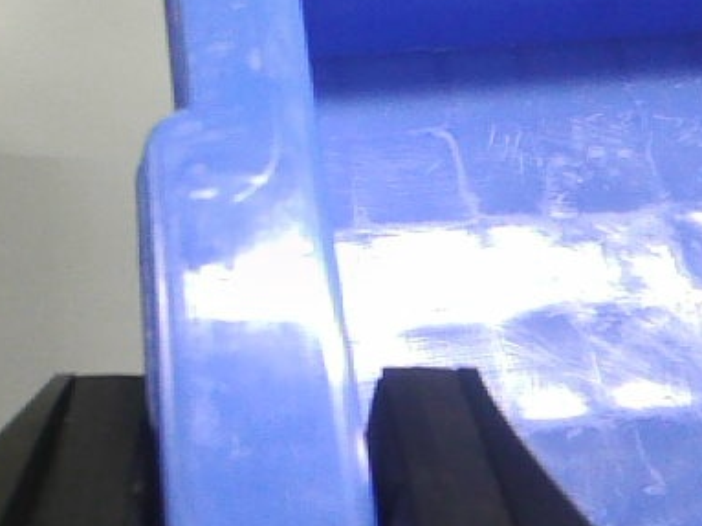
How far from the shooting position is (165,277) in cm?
10.8

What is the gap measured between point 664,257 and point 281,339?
0.746 feet

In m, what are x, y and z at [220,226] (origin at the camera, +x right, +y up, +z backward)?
(-0.016, 0.004, -0.113)

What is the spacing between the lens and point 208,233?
112 mm

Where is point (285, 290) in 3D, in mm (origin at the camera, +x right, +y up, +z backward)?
(-8, -3, -109)

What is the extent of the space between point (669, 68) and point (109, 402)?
0.273m

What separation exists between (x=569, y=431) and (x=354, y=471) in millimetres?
188

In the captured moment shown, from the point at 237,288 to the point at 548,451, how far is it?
22.3 cm

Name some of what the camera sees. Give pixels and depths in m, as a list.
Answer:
- bin (235, 297): 0.107 m

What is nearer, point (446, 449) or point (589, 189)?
point (446, 449)

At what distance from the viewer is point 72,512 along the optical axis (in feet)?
0.283

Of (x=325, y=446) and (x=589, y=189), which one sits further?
(x=589, y=189)

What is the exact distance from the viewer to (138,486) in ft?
0.301

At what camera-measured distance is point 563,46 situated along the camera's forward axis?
310mm

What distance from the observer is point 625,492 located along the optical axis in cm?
27.4

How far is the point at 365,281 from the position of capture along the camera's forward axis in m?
0.307

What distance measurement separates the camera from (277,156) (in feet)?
0.321
